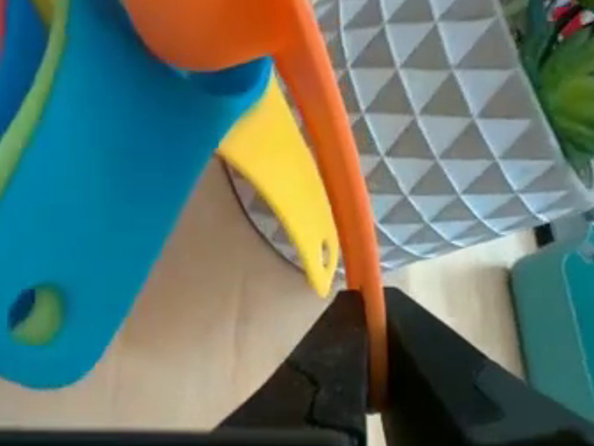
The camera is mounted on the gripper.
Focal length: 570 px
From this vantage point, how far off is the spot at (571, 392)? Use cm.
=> 41.2 centimetres
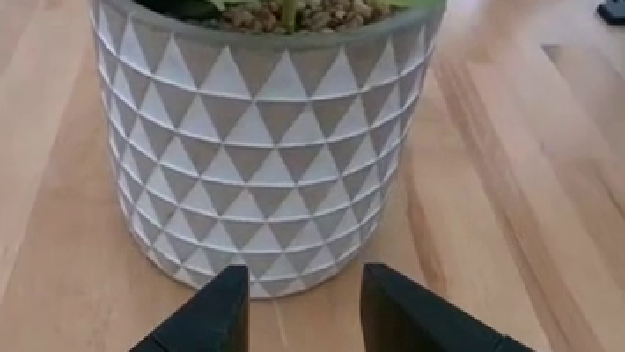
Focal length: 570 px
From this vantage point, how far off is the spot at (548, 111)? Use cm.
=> 38.1 centimetres
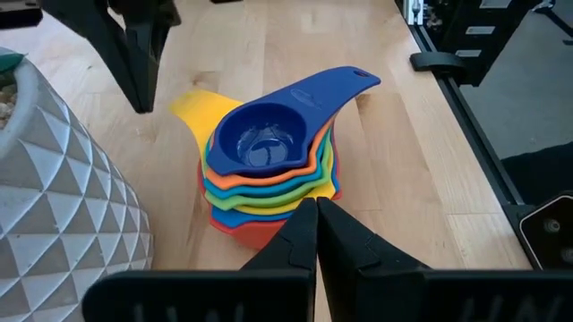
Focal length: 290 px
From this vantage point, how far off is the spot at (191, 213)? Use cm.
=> 21.0 centimetres
